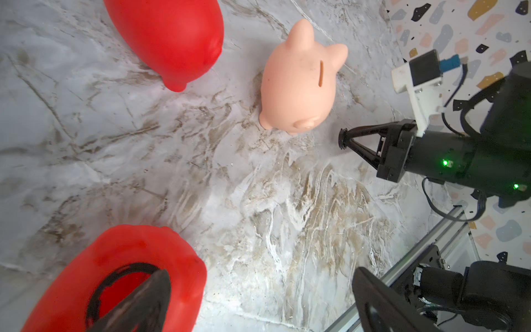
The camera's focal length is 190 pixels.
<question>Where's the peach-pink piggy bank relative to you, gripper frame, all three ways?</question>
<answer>4.8 centimeters to the right, 9.4 centimeters up, 18.5 centimeters forward</answer>
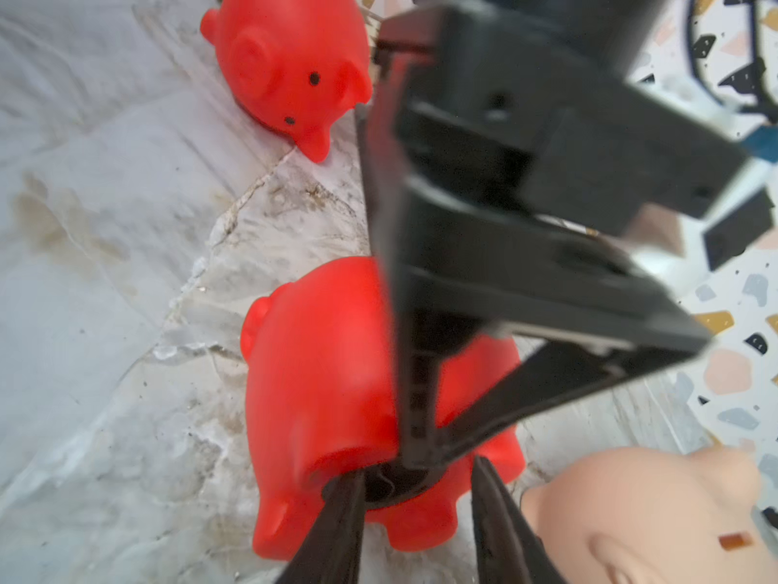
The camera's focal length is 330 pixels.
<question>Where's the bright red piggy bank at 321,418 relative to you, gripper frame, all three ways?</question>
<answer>3.1 centimeters to the left, 0.9 centimeters up, 1.1 centimeters forward</answer>
